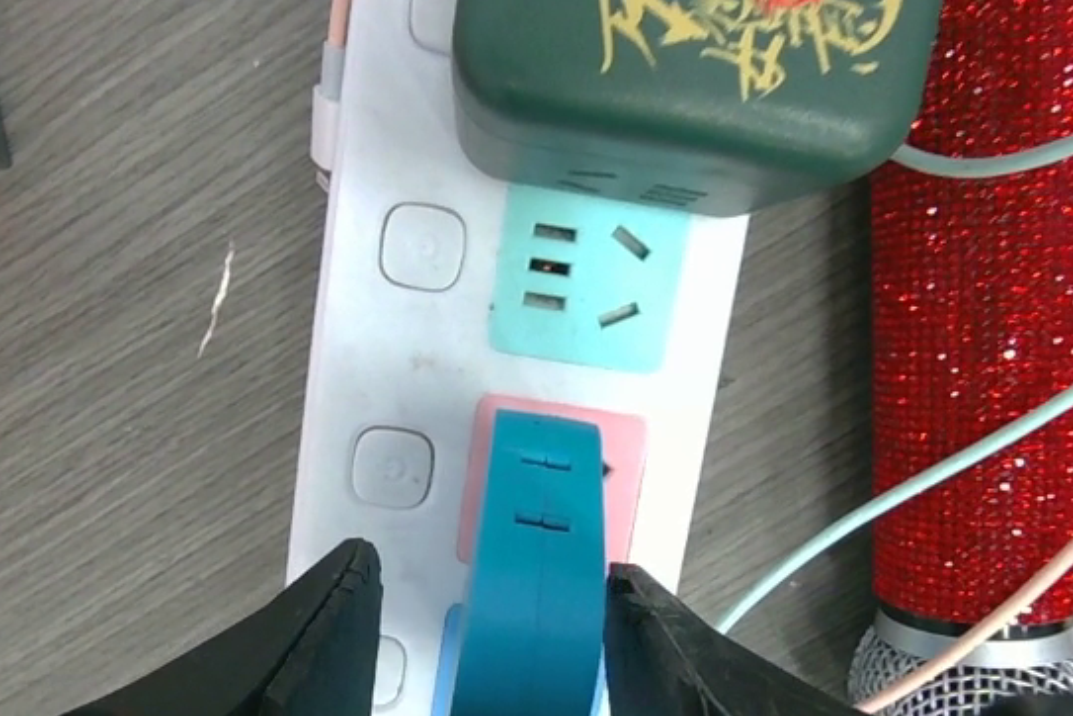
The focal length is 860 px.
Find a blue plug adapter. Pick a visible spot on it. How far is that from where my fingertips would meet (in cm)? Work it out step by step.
Where the fingertips would meet: pixel (489, 576), depth ≈ 14.9 cm
Blue plug adapter: pixel (528, 651), depth ≈ 10.1 cm
Ahead = object depth - fingertip depth = 10.1 - 14.9 = -4.8 cm
Right of the fingertips ≈ 0.6 cm
Down from the fingertips ≈ 0.3 cm
Distance = √(ahead² + right² + down²) = √((-4.8)² + 0.6² + 0.3²) = 4.8 cm
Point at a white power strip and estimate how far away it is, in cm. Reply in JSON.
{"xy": [412, 374], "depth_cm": 16.2}
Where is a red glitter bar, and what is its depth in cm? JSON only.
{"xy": [987, 240], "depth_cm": 15.6}
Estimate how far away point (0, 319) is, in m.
0.19
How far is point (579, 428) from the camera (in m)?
0.13
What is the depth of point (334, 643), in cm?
10.3
